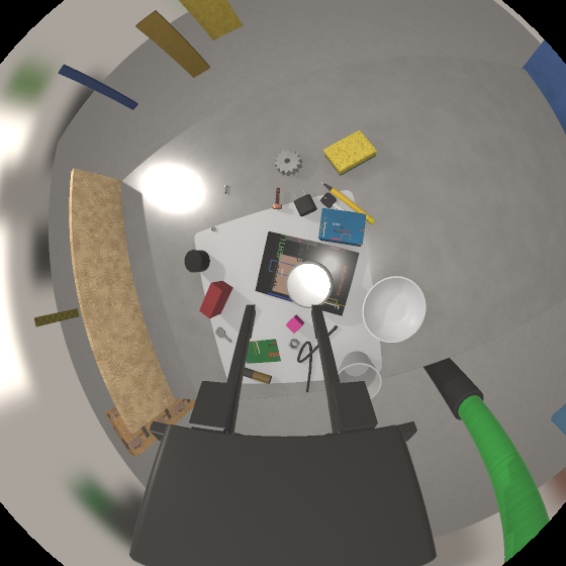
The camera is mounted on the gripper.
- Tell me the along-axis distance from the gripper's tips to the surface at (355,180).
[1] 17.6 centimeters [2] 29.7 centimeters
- 2
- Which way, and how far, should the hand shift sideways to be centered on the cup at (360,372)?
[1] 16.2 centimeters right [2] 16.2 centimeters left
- 1
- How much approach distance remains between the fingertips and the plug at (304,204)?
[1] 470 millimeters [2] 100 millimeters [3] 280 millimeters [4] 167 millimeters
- 3
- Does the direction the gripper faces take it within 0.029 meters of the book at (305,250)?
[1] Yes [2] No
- 2
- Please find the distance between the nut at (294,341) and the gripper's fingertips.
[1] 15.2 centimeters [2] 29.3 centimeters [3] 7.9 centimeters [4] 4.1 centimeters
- 2
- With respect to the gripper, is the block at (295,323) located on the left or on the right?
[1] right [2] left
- 1
